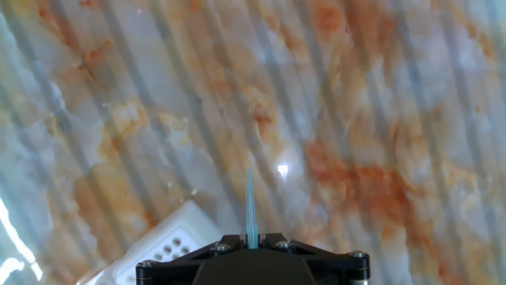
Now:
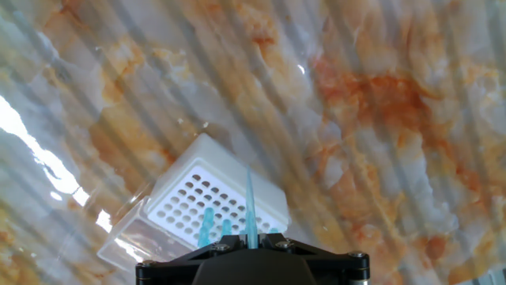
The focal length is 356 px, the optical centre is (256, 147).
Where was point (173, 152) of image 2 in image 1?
[155, 216]
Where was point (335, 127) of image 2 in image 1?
[322, 211]
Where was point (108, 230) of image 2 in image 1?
out of view
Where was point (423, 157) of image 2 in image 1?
[406, 253]
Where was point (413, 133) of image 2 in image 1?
[397, 227]
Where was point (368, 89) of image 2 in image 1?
[356, 177]
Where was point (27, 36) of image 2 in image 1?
[39, 84]
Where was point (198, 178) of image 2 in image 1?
[178, 243]
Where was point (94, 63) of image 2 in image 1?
[97, 119]
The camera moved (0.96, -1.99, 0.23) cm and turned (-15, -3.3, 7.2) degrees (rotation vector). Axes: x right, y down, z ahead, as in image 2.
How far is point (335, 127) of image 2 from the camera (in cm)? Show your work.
Same point in image 1: (322, 211)
Lens distortion: small
Corrected for the turn = (322, 211) rotated by (15, 3.3, -7.2) degrees = (344, 107)
Parallax in y = 107 - 127 = -20 px
Pixels from centre = 107 - 147 = -40 px
Depth = (focal length * move down - pixels from centre * move ahead) / parallax = (356 * (-1.99) - (-40) * 0.23) / (-20) = (-708.44 - (-9.2)) / (-20) = -699.24 / (-20) = 35.0 cm
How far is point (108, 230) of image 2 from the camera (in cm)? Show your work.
Same point in image 1: out of view, so can't triangulate
Depth by eye ≈ 41.8 cm
